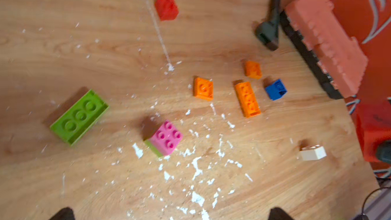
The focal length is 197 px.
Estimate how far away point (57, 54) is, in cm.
26.2
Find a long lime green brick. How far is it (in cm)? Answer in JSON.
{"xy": [79, 117], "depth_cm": 24.3}
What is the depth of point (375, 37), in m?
0.57
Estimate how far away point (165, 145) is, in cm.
25.0
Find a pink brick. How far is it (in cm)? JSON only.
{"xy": [165, 137], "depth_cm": 25.3}
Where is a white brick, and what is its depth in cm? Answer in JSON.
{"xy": [313, 153], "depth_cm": 39.8}
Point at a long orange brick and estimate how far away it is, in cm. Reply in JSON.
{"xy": [247, 99], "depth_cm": 37.7}
